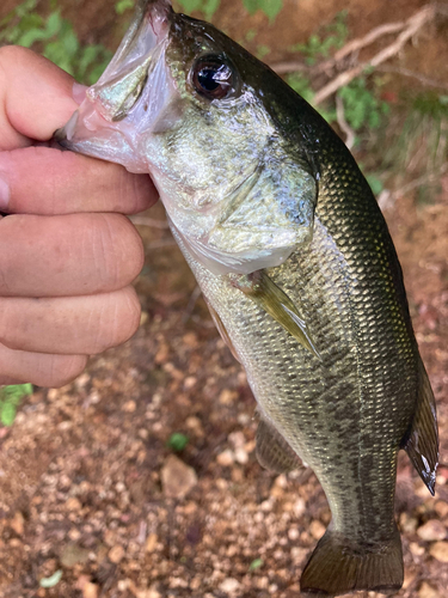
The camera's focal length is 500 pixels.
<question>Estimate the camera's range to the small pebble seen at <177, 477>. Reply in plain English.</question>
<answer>Somewhere near 34.2cm.</answer>
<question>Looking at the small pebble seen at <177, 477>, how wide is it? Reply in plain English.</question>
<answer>I'd estimate 2.4cm.</answer>
